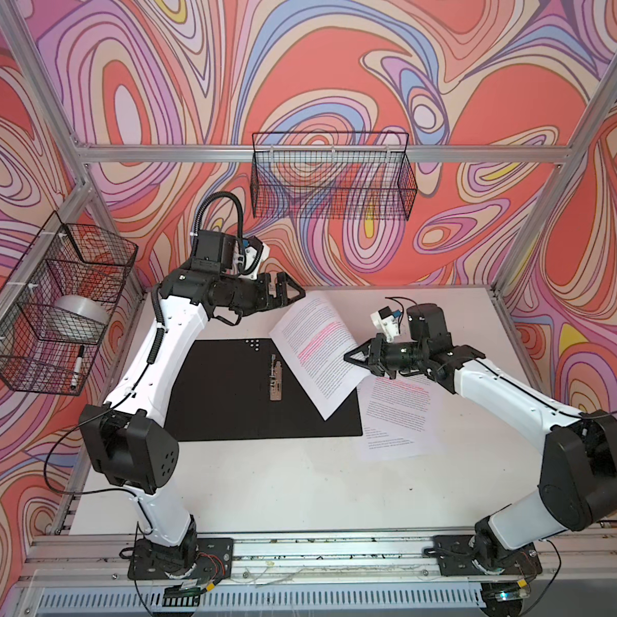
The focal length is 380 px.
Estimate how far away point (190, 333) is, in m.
0.544
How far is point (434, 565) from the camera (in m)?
0.746
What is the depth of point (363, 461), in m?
0.882
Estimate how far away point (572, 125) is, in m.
0.892
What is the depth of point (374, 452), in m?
0.898
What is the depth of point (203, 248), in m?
0.618
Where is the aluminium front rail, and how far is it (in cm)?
(608, 555), 77.0 cm
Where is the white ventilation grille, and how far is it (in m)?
(455, 599), 0.710 m
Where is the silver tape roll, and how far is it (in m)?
(80, 319), 0.714 m
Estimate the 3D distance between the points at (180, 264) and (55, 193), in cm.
39.8
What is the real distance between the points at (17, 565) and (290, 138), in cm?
107.9
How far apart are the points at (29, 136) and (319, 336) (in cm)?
74.5
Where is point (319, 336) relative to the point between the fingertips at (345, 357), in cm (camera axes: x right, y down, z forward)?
-5.7, -4.6, 5.9
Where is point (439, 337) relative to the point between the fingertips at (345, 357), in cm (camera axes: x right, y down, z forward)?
15.5, -5.0, -14.8
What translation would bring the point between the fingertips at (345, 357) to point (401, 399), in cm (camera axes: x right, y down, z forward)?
16.1, 12.2, 14.3
